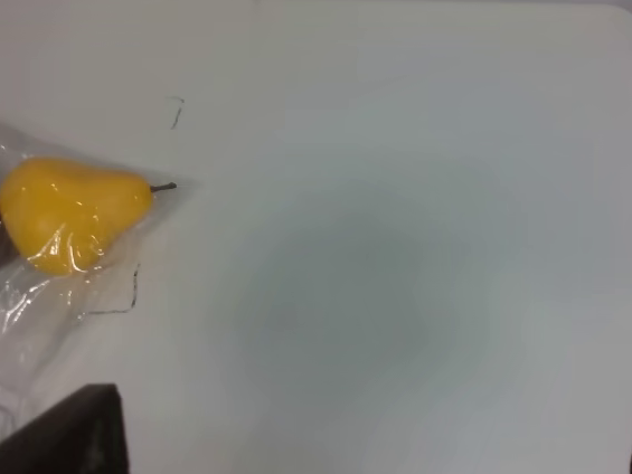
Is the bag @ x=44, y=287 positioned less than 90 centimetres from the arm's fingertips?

yes

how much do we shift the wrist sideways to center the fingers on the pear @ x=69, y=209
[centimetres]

18.3 centimetres left

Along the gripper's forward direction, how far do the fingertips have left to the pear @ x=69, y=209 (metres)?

0.311 metres

